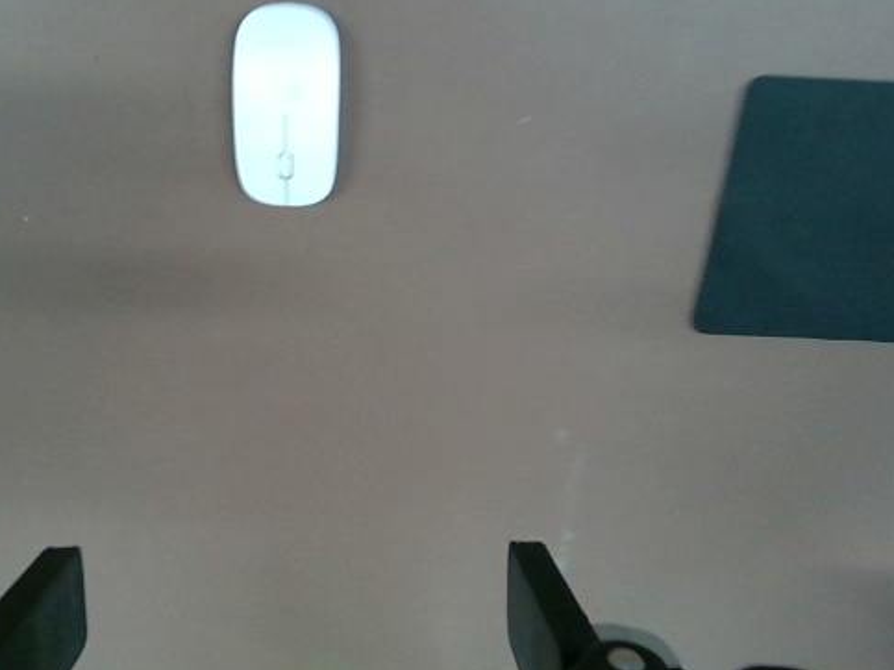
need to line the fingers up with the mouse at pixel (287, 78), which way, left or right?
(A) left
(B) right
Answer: (A) left
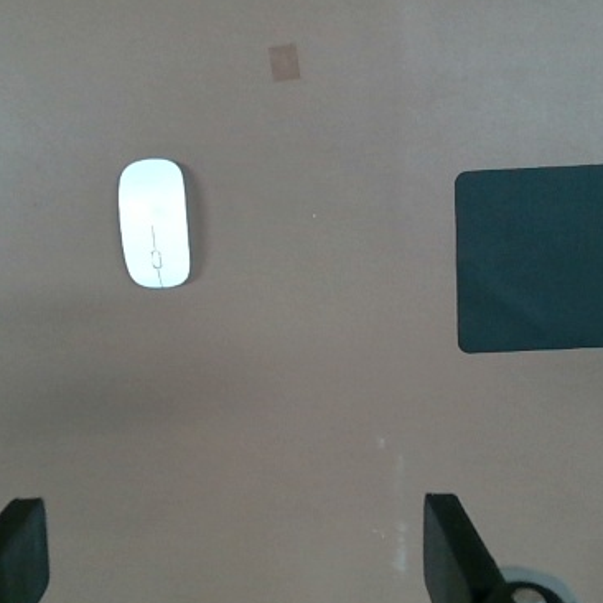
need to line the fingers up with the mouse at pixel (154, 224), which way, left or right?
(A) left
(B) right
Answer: (A) left
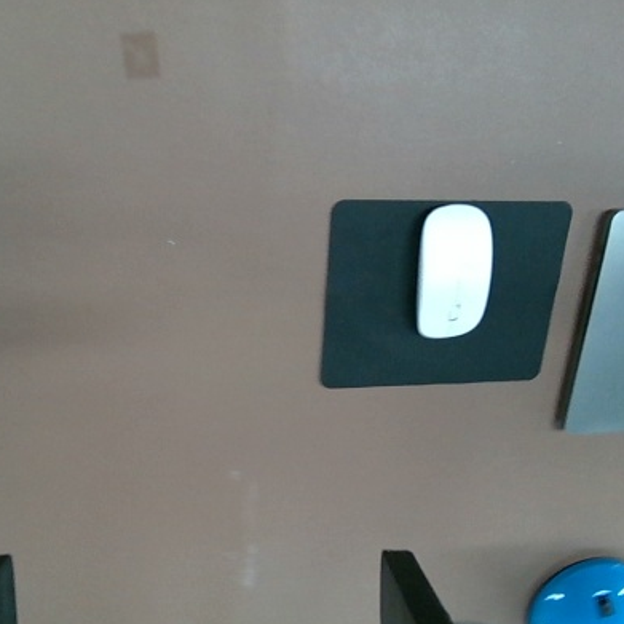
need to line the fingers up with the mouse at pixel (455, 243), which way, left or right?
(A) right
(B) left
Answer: (A) right
